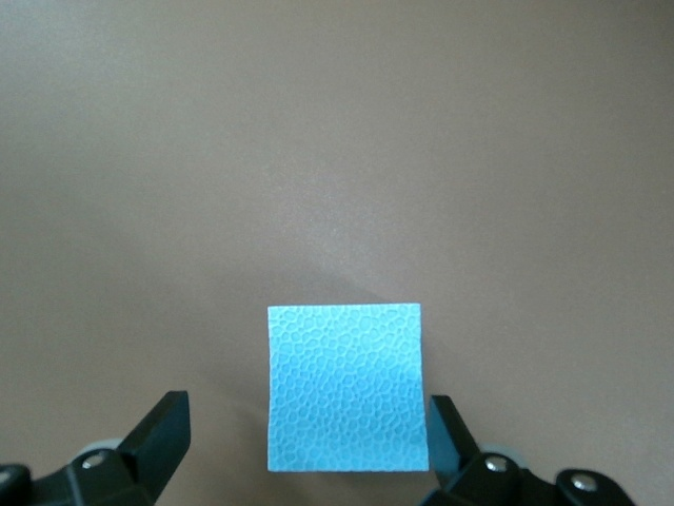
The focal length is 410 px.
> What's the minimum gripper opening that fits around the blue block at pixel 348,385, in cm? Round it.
6
